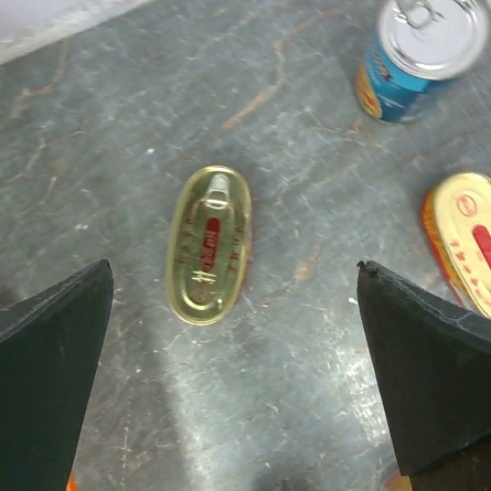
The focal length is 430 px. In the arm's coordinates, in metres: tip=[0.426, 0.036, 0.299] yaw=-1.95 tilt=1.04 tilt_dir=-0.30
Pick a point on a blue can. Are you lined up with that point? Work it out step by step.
Blue can: pixel (430, 38)
Where the gripper would land, going straight down: (268, 286)
Gap right in the image ≈ 0.131 m
Gap up in the image ≈ 0.188 m
Image right, in the arm's axes = (cos(yaw), sin(yaw)) = (cos(-1.95), sin(-1.95)) = (-0.370, -0.929)
Image up, in the arm's axes = (-sin(yaw), cos(yaw)) = (0.929, -0.370)
Move = gap right × image right + gap up × image up = 0.131 × (-0.370, -0.929) + 0.188 × (0.929, -0.370) = (0.126, -0.191) m
Target = tip + move = (0.426, 0.036) + (0.126, -0.191) = (0.552, -0.155) m
Distance to move = √(0.126² + (-0.191)²) = 0.229 m
Lined up (within 0.02 m)? 0.229 ≥ 0.02, so no
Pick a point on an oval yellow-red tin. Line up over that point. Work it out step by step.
Oval yellow-red tin: pixel (484, 247)
Where the gripper would land, going straight down: (268, 286)
Gap right in the image ≈ 0.191 m
Gap up in the image ≈ 0.033 m
Image right, in the arm's axes = (cos(yaw), sin(yaw)) = (cos(-1.95), sin(-1.95)) = (-0.370, -0.929)
Image up, in the arm's axes = (-sin(yaw), cos(yaw)) = (0.929, -0.370)
Move = gap right × image right + gap up × image up = 0.191 × (-0.370, -0.929) + 0.033 × (0.929, -0.370) = (-0.040, -0.190) m
Target = tip + move = (0.426, 0.036) + (-0.040, -0.190) = (0.386, -0.154) m
Distance to move = √((-0.040)² + (-0.190)²) = 0.194 m
Lined up already (within 0.02 m)? 0.194 ≥ 0.02, so no
